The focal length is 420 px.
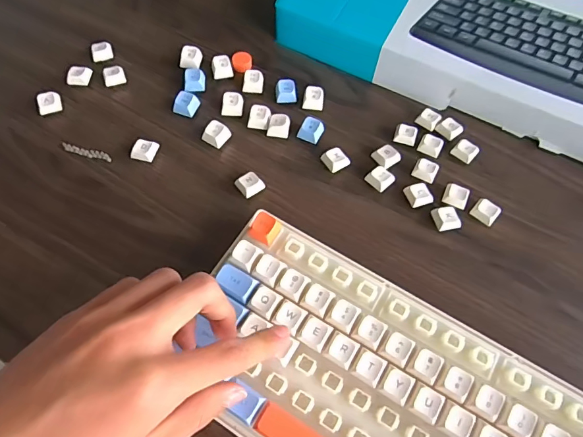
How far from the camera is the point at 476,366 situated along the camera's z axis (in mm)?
262

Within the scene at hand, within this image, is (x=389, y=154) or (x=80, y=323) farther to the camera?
(x=389, y=154)

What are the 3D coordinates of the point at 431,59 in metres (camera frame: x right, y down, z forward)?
(0.122, -0.139, 0.369)

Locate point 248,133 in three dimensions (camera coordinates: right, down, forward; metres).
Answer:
(-0.038, -0.074, 0.371)

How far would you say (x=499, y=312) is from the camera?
30.7 cm

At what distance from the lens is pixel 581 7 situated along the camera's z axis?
37.0 cm

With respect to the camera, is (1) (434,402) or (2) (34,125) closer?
(1) (434,402)

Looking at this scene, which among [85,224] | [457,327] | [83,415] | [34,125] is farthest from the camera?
[34,125]

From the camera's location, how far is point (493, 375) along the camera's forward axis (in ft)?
0.860

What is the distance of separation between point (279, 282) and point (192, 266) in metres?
0.081

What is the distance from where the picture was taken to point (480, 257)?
1.062 feet

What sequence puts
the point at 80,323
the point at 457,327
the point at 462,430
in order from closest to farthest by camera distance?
1. the point at 80,323
2. the point at 462,430
3. the point at 457,327

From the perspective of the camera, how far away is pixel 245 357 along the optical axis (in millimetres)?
212

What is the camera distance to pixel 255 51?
16.92 inches

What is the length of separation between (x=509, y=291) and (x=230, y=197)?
22.7 centimetres

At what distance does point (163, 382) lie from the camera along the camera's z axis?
18.0 cm

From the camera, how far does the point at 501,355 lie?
0.267 meters

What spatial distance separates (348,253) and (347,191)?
5.7cm

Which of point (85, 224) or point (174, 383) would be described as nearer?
point (174, 383)

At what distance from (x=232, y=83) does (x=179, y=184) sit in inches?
4.68

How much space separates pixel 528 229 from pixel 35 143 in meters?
0.415

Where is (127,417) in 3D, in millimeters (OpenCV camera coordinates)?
(-67, 81, 172)

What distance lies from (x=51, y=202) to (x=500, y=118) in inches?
15.19
